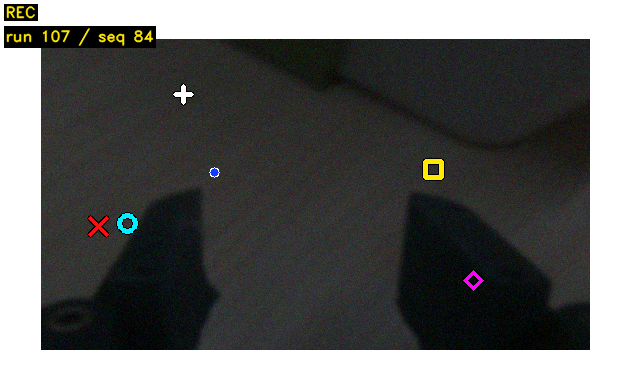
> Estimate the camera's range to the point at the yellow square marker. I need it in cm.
17.8 centimeters
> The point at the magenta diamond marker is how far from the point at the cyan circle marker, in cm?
13.6 centimeters
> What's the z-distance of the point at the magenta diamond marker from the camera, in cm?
8.0 centimeters
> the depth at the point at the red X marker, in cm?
18.0 centimeters
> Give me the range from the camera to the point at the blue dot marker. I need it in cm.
19.1 centimeters
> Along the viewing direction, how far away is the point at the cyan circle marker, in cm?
18.0 centimeters
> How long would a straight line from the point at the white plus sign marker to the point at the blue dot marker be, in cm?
5.4 centimeters
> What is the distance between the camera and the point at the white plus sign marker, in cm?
22.5 centimeters
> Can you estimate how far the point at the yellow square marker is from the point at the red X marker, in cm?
12.1 centimeters
